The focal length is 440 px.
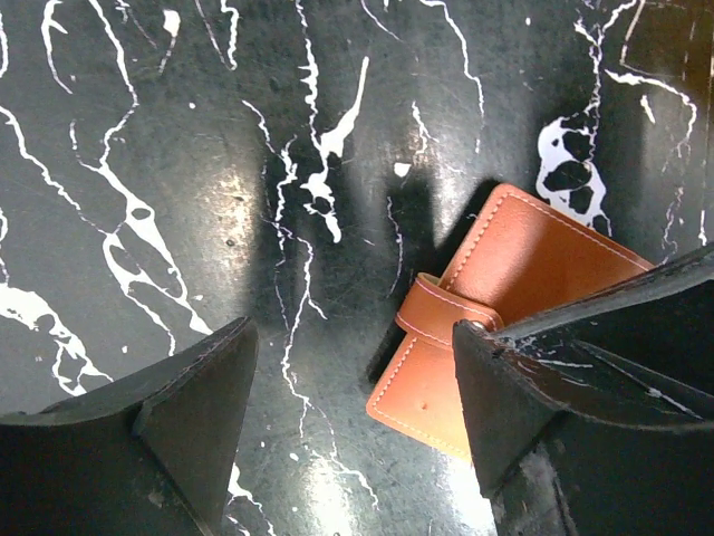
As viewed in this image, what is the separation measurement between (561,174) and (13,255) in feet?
0.681

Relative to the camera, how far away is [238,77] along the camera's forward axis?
14.7 cm

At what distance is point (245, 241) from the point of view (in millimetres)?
164

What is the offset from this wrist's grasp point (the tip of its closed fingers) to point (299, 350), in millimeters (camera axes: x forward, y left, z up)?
(29, 22, -13)

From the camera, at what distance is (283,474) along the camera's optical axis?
0.196 m

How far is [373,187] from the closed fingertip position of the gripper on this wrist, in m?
0.052

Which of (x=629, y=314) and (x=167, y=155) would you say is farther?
(x=167, y=155)

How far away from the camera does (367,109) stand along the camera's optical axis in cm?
15.1

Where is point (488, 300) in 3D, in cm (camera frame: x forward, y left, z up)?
(15.8, -4.7, -1.0)

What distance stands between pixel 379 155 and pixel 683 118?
0.111 m

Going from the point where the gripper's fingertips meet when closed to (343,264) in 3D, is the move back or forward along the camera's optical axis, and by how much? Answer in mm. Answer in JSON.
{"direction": "forward", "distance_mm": 19}

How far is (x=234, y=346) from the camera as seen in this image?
0.122m

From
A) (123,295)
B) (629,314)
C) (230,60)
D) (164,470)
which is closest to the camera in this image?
(164,470)

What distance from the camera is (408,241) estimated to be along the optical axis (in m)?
0.166

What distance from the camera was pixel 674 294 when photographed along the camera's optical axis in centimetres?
10.4

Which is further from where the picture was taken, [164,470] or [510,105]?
[510,105]

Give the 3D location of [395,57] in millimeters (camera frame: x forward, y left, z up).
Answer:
(147, -13, 73)

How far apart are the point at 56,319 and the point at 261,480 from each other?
0.110 m

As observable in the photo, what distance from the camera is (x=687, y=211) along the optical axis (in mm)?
166

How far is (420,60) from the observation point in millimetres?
147

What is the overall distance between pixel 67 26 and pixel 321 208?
10.1 centimetres

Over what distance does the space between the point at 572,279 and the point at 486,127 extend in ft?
0.204

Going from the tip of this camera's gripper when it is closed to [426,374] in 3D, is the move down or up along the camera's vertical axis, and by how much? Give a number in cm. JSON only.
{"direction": "down", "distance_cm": 2.0}

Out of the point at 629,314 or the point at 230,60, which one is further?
the point at 230,60

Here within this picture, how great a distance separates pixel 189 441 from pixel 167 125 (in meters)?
0.110

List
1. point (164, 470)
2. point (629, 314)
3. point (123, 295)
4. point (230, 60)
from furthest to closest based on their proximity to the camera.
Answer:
point (123, 295) > point (230, 60) > point (629, 314) > point (164, 470)

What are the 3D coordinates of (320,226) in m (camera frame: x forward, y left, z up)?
(0.163, 0.014, 0.017)
